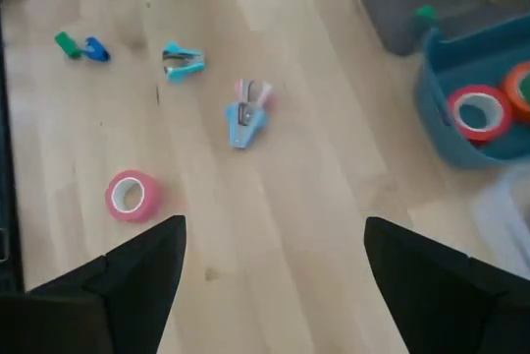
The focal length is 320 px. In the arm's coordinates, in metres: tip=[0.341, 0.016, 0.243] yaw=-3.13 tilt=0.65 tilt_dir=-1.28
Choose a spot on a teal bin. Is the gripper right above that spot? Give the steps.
Teal bin: pixel (447, 147)
Spot straight below the gripper: (305, 251)
Gap right in the picture ≈ 0.146 m
Gap up in the picture ≈ 0.099 m
Picture right, in the arm's axes = (cos(yaw), sin(yaw)) = (cos(-3.13), sin(-3.13)) = (-1.000, -0.012)
Picture up, in the arm's axes = (-sin(yaw), cos(yaw)) = (0.012, -1.000)
Move = gap right × picture right + gap up × picture up = 0.146 × (-1.000, -0.012) + 0.099 × (0.012, -1.000) = (-0.145, -0.101) m
New position = tip + move = (0.341, 0.016) + (-0.145, -0.101) = (0.196, -0.085) m
Length of the move = √((-0.145)² + (-0.101)²) = 0.177 m
Lined up (within 0.02 m)? 0.177 ≥ 0.02, so no
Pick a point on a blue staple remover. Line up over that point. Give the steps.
Blue staple remover: pixel (249, 111)
Spot straight below the gripper: (305, 251)
Gap right in the picture ≈ -0.059 m
Gap up in the picture ≈ 0.163 m
Picture right, in the arm's axes = (cos(yaw), sin(yaw)) = (cos(-3.13), sin(-3.13)) = (-1.000, -0.012)
Picture up, in the arm's axes = (-sin(yaw), cos(yaw)) = (0.012, -1.000)
Move = gap right × picture right + gap up × picture up = -0.059 × (-1.000, -0.012) + 0.163 × (0.012, -1.000) = (0.061, -0.162) m
New position = tip + move = (0.341, 0.016) + (0.061, -0.162) = (0.402, -0.146) m
Length of the move = √(0.061² + (-0.162)²) = 0.173 m
Already lined up (within 0.02 m)? 0.173 ≥ 0.02, so no
